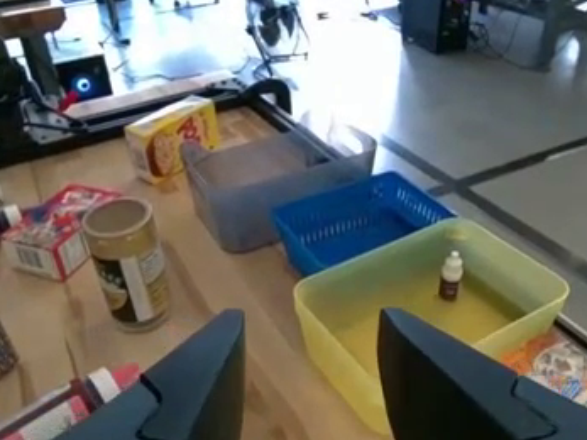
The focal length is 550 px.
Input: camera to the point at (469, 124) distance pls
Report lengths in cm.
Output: About 268.7 cm
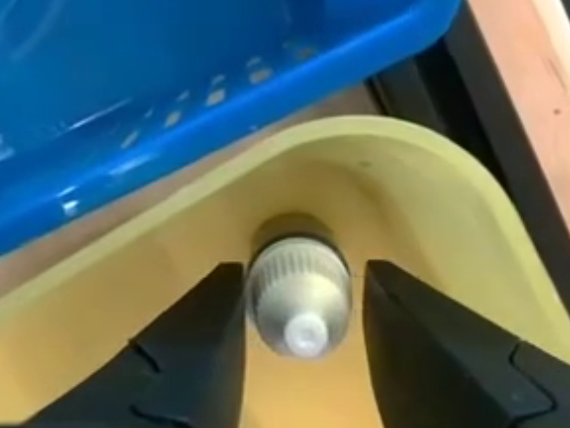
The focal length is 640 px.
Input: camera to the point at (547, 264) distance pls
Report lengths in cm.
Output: About 13.8 cm
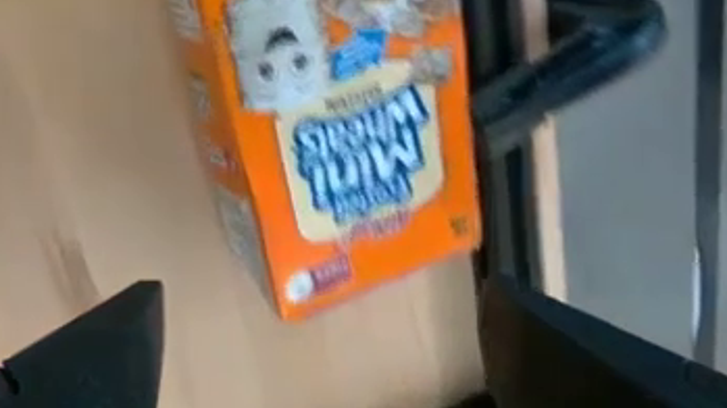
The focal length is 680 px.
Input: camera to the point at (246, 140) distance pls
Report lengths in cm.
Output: About 17.9 cm
